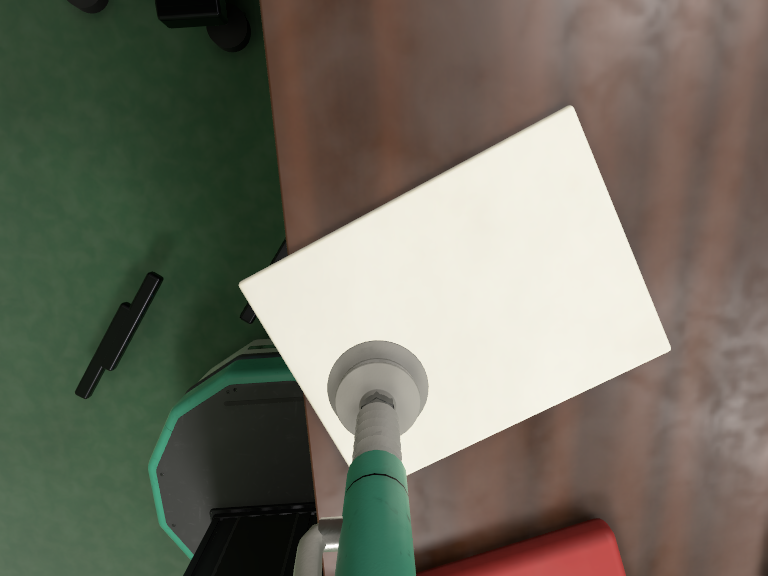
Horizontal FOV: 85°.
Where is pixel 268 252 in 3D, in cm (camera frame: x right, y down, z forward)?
(-28.9, -8.9, 104.6)

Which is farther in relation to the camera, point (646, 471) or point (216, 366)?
point (216, 366)

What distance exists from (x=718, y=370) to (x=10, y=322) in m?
1.431

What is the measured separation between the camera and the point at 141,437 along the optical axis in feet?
3.755

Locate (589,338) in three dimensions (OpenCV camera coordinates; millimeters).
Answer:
(140, 34, 284)

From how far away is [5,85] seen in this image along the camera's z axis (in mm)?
962

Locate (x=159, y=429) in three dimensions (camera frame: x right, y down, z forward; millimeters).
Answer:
(-613, 386, 1140)

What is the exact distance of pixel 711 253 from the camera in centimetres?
27.9

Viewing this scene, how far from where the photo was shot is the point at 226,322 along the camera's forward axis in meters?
1.081

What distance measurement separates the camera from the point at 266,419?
0.866 m

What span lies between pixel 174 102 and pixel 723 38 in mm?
1039

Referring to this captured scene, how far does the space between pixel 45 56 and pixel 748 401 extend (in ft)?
4.476

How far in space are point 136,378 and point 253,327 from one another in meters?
0.348

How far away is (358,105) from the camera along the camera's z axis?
258 mm

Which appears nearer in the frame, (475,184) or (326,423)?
(475,184)

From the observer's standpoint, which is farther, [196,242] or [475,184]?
[196,242]

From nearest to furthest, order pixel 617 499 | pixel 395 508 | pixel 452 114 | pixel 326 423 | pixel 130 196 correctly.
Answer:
pixel 395 508
pixel 452 114
pixel 326 423
pixel 617 499
pixel 130 196

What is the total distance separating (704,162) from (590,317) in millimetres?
121

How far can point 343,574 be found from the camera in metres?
0.086

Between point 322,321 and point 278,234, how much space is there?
805 millimetres

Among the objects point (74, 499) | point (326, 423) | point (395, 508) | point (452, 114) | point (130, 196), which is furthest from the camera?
point (74, 499)

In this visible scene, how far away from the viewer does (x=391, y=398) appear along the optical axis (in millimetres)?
167

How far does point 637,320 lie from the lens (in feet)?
0.923
